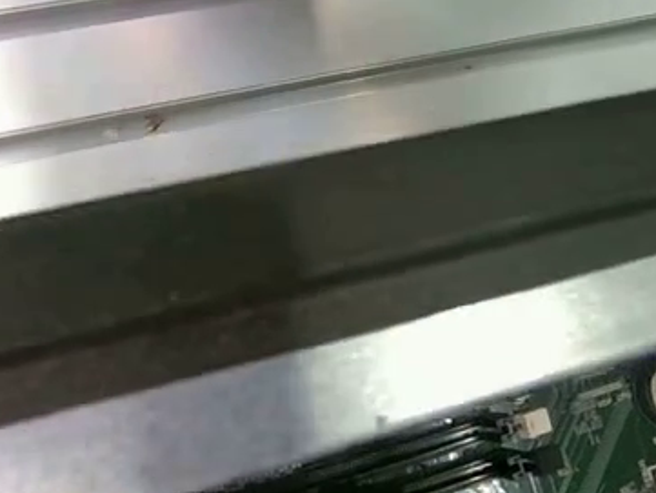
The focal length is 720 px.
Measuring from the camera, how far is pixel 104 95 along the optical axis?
8.77 inches

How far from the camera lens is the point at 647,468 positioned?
21.4 cm

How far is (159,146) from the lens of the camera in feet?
0.724

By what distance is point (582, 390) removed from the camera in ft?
0.699

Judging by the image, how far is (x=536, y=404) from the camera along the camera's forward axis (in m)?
0.192

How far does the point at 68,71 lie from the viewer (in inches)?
8.74

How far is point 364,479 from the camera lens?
193 millimetres

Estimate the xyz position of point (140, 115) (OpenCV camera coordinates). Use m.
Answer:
(-0.059, -0.041, 0.223)

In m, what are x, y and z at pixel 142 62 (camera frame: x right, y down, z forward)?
(-0.059, -0.059, 0.228)

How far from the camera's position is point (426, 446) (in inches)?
7.83

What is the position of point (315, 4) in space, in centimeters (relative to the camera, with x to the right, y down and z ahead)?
(-0.4, -8.3, 24.5)

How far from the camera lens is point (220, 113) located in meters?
0.228
